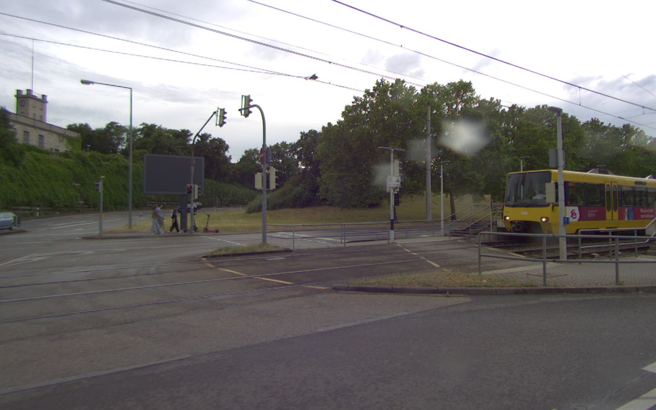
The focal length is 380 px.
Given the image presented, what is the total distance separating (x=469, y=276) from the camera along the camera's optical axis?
713cm

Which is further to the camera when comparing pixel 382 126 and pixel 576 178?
pixel 382 126

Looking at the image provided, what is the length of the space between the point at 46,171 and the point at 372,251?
58123 millimetres

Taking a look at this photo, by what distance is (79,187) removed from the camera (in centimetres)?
5967

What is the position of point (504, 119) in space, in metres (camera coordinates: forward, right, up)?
(54.13, 24.75, 11.54)

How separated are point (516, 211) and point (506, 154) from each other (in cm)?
3164

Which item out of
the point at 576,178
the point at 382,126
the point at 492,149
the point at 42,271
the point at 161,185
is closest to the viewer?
the point at 42,271

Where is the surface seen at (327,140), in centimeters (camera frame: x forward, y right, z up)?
(4160, -3, 685)

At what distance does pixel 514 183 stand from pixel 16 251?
2261cm

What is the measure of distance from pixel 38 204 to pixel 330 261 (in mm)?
54356

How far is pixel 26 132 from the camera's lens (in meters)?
63.0

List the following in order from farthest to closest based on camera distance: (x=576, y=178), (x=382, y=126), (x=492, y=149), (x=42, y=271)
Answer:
(x=492, y=149)
(x=382, y=126)
(x=576, y=178)
(x=42, y=271)

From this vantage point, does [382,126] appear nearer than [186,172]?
No

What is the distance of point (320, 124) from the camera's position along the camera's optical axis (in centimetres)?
4167

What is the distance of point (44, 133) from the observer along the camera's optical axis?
66.7 meters

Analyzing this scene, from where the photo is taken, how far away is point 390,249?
13447 mm

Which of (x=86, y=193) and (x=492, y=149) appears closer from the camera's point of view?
(x=492, y=149)

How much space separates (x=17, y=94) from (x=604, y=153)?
104751mm

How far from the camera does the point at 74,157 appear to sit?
61.8 metres

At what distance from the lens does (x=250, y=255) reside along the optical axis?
11.6m

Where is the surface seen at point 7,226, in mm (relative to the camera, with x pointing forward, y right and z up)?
(28690, -24959, -1590)

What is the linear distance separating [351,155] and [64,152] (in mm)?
51841

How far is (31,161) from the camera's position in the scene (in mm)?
50027
